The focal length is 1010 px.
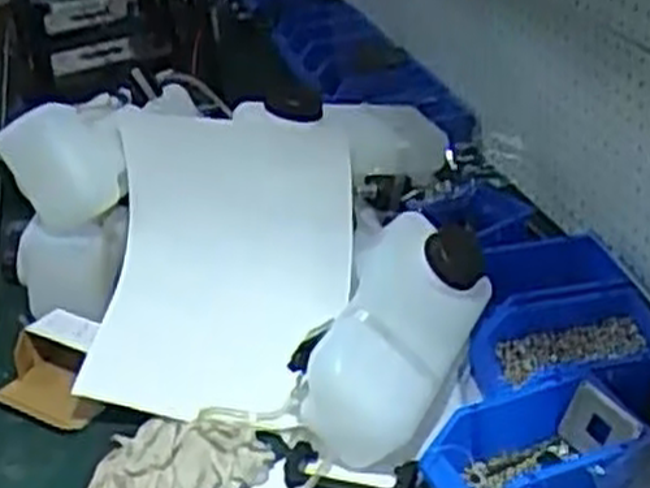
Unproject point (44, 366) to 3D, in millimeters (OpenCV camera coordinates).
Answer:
(-318, 139, 1144)

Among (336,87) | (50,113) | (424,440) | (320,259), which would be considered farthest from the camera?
(336,87)

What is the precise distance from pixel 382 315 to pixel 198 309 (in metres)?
0.269

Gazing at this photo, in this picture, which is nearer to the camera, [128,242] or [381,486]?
[381,486]

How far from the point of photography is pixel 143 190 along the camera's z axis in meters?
1.183

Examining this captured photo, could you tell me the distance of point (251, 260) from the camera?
120.6cm

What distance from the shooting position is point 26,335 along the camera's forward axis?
1.138 m

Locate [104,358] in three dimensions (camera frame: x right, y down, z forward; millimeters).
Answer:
(-283, 147, 1295)

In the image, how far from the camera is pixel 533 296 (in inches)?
43.62

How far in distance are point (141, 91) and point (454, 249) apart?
1.337ft

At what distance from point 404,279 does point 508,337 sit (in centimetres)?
13.3

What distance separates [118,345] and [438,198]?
0.447m

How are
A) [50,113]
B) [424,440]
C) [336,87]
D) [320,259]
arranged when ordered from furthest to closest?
[336,87] → [320,259] → [50,113] → [424,440]

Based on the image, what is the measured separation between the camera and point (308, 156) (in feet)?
3.694

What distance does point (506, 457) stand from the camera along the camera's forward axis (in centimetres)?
96.5

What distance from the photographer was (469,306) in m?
1.075

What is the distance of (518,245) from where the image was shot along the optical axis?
1.197 meters

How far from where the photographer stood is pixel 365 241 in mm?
1139

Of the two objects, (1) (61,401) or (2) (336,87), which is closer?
(1) (61,401)

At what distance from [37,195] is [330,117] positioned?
0.346 m

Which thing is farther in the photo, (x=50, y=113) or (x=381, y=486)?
(x=50, y=113)

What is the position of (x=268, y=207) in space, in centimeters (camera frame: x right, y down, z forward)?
(-6.5, -4.2, 115.8)

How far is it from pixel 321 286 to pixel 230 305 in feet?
0.393
